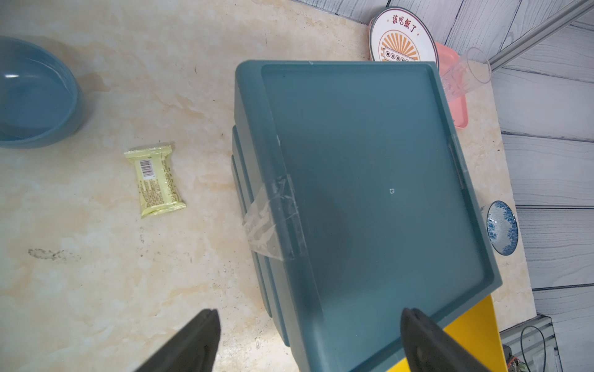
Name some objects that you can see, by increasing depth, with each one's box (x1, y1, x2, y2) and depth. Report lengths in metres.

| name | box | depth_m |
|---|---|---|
| teal plastic storage box | [232, 61, 501, 372] | 0.147 |
| yellow snack packet | [124, 145, 186, 218] | 0.283 |
| white round plate | [369, 7, 439, 68] | 0.483 |
| blue and white bowl | [481, 201, 519, 256] | 0.504 |
| pink plastic tray | [435, 43, 469, 128] | 0.568 |

